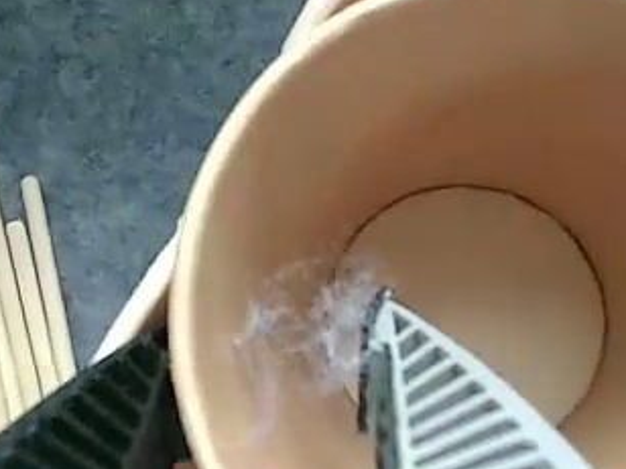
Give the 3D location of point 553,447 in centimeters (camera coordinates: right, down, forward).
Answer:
(2.6, 2.3, 10.1)

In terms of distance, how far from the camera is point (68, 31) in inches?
10.09

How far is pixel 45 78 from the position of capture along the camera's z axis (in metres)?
0.256

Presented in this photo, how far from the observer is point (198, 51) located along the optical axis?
0.261m

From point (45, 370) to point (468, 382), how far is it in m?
0.171

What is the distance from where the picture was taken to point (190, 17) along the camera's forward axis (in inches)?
10.25

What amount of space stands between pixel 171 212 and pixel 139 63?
4.4cm

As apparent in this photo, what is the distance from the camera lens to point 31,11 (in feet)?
0.837

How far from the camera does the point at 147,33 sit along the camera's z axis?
0.850 feet

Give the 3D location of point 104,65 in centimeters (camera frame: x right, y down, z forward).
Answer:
(-6.0, -4.8, 25.8)

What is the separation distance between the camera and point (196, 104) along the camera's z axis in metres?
0.261

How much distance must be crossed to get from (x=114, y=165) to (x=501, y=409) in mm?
173

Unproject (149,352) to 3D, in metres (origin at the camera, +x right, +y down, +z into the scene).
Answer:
(-0.022, 0.016, 0.122)

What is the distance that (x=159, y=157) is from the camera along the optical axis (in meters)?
0.259

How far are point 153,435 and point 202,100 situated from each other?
162 millimetres

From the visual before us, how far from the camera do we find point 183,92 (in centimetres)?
26.0

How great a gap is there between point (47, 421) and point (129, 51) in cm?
17.2
